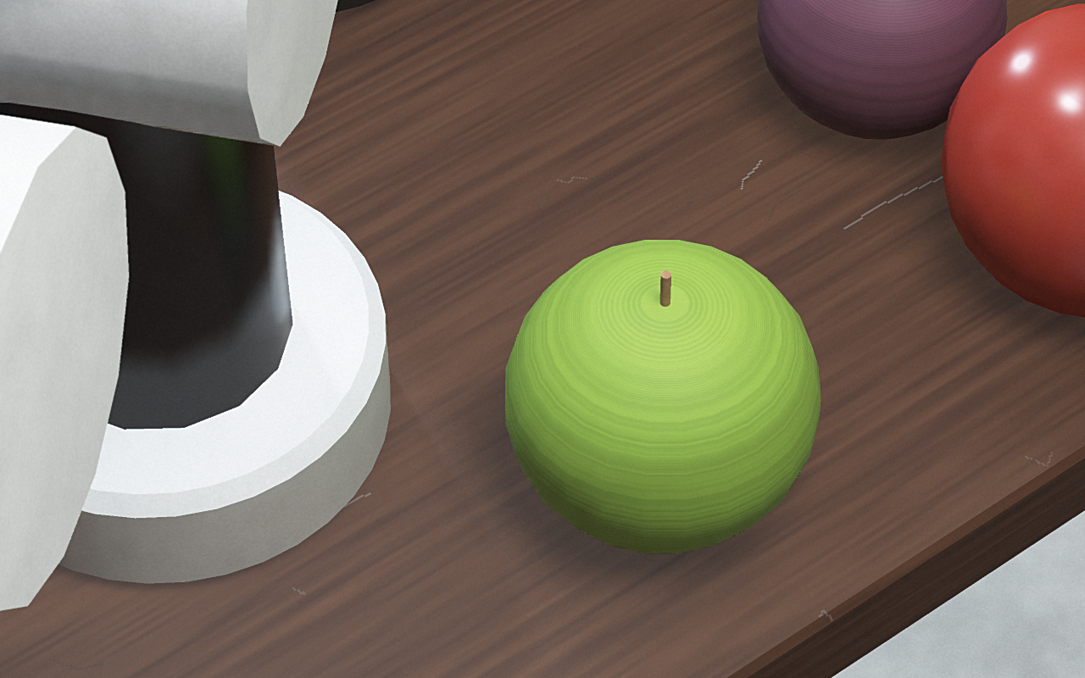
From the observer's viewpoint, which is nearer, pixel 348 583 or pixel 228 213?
pixel 228 213

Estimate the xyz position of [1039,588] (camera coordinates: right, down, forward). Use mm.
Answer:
(256, 128, 1644)

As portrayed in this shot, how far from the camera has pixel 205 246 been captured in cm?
72.4

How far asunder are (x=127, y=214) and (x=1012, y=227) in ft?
0.74

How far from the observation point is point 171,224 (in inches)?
28.09

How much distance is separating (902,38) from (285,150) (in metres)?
0.17

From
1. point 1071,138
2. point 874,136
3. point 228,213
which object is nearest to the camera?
point 228,213

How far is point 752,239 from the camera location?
0.85 metres

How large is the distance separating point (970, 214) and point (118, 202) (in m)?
0.30

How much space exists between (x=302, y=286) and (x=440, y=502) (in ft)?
0.21

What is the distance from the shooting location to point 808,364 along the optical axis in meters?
0.76

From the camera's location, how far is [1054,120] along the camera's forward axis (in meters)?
0.78

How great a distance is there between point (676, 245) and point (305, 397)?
9.7 cm

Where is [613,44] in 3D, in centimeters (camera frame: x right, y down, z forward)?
(2.0, -8.3, 89.7)

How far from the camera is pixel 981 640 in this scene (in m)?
1.62

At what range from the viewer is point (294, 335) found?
786 mm

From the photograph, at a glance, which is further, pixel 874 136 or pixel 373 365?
pixel 874 136

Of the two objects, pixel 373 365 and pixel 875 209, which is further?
pixel 875 209

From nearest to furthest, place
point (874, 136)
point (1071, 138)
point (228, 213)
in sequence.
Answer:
point (228, 213), point (1071, 138), point (874, 136)

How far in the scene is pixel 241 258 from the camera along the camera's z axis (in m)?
0.74

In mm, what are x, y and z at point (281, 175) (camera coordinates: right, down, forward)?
(-71, -44, 867)

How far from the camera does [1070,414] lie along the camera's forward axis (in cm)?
81.2

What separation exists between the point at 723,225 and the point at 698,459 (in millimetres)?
130
